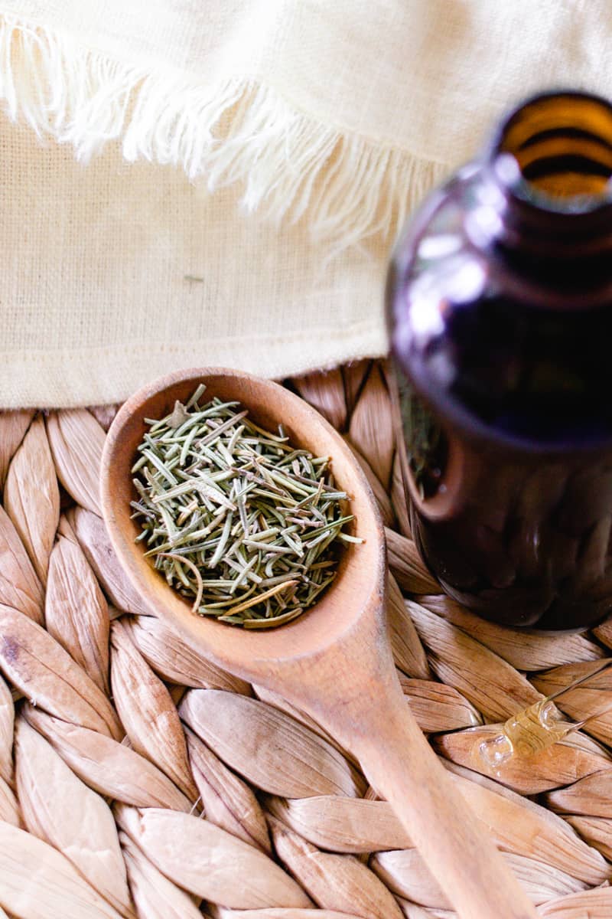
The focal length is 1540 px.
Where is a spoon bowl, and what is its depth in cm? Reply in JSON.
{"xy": [303, 436], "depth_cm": 34.9}
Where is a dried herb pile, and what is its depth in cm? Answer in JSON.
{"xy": [237, 514], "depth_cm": 33.2}
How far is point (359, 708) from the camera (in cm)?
31.2
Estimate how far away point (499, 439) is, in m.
0.270
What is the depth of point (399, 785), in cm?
30.6
